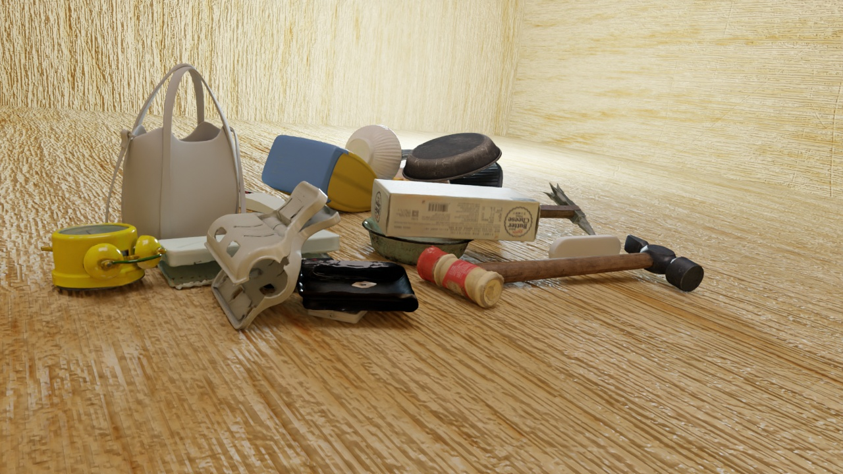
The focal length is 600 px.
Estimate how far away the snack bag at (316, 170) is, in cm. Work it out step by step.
Edges: (267, 154), (371, 190)
Physical size: about 19.9 cm
Apparent size = sqrt((371 - 267)^2 + (190 - 154)^2) = 110 px
Depth = focal length * physical size / apparent size = 600 * 19.9 / 110 = 108.5 cm
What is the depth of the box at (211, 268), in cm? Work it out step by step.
Edges: (161, 258), (338, 249)
Physical size: about 20.3 cm
Apparent size = sqrt((338 - 161)^2 + (258 - 249)^2) = 177 px
Depth = focal length * physical size / apparent size = 600 * 20.3 / 177 = 68.8 cm
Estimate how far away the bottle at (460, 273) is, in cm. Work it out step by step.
Edges: (419, 256), (500, 295)
Physical size: about 10.3 cm
Apparent size = sqrt((500 - 419)^2 + (295 - 256)^2) = 90 px
Depth = focal length * physical size / apparent size = 600 * 10.3 / 90 = 68.7 cm
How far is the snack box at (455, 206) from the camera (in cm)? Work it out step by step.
Edges: (371, 207), (539, 216)
Physical size: about 22.7 cm
Apparent size = sqrt((539 - 371)^2 + (216 - 207)^2) = 168 px
Depth = focal length * physical size / apparent size = 600 * 22.7 / 168 = 81.1 cm
